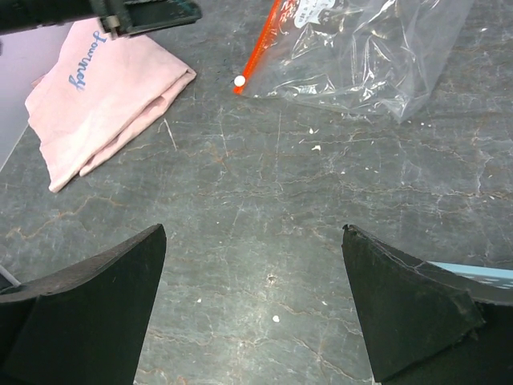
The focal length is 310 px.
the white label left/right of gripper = right
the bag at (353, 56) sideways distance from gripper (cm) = 12.9 to the right
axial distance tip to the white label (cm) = 36.8
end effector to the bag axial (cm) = 30.9
